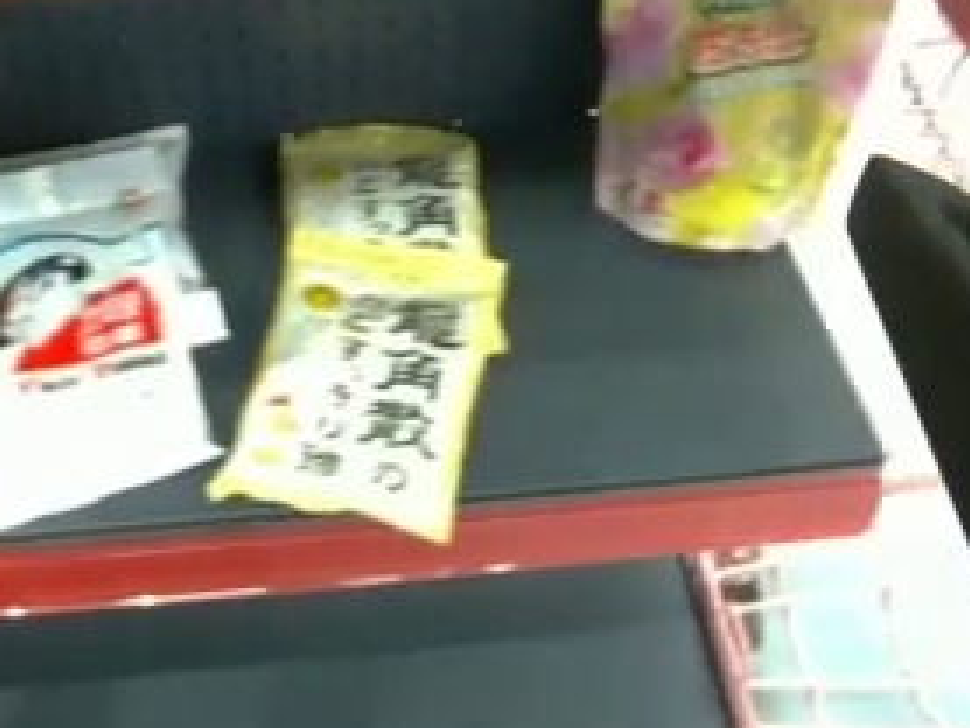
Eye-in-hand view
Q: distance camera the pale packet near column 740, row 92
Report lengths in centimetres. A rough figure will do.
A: 71
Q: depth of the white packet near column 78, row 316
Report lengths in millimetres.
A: 681
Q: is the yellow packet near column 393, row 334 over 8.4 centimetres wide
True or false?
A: true
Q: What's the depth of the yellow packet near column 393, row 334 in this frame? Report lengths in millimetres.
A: 693
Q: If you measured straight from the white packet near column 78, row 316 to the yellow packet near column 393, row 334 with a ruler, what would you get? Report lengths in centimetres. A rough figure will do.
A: 19
